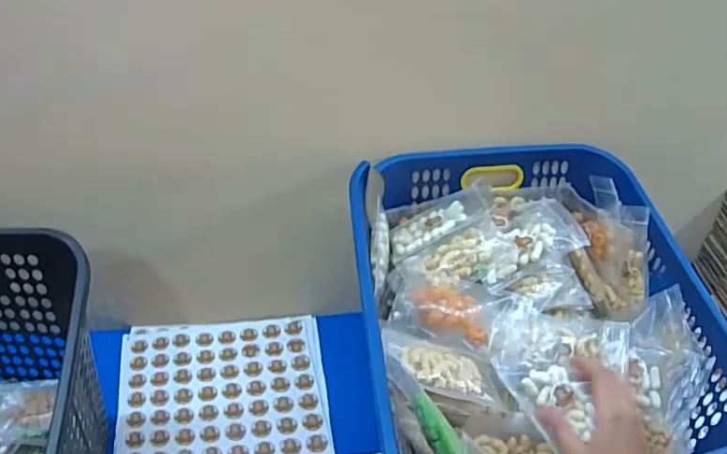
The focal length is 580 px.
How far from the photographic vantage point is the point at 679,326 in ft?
2.170

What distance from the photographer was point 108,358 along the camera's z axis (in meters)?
0.914

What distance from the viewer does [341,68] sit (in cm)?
80.6

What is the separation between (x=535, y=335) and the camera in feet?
2.275

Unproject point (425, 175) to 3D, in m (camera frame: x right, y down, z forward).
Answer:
(0.095, -0.078, 0.871)

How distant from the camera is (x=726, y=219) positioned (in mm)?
1056

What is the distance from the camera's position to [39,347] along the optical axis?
720 millimetres

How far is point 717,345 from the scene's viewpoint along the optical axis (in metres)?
0.604

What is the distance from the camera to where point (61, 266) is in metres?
0.651

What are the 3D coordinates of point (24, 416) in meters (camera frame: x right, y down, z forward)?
(-0.465, 0.272, 0.665)

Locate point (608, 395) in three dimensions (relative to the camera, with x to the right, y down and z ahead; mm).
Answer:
(202, 139, 426)

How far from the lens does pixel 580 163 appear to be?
2.918 ft
